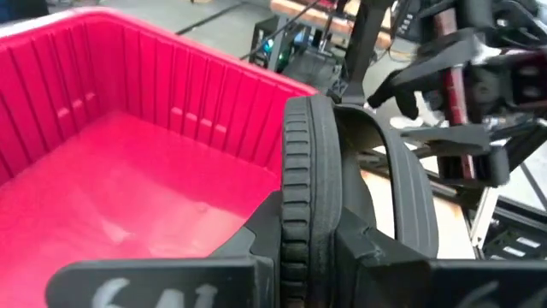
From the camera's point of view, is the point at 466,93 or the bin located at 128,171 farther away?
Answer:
the bin located at 128,171
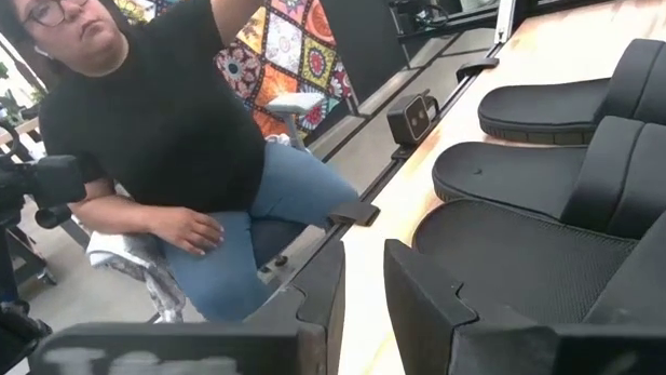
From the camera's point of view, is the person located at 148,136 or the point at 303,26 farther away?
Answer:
the point at 303,26
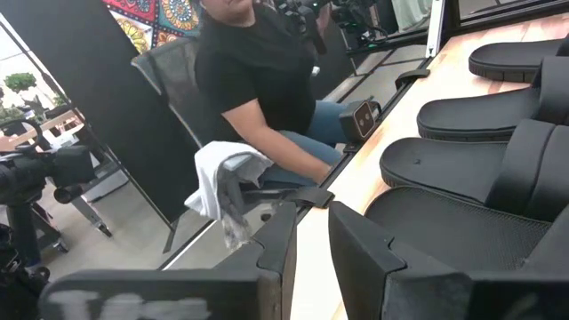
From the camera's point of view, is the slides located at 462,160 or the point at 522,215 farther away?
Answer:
the slides located at 462,160
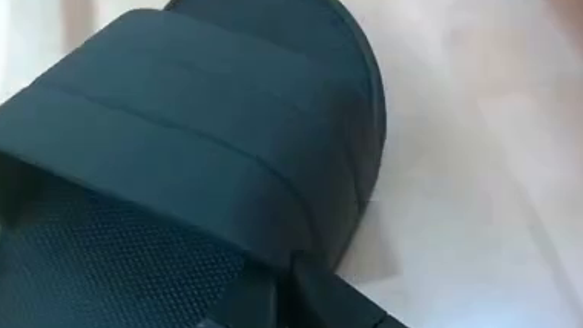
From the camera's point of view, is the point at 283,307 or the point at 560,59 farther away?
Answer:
the point at 560,59
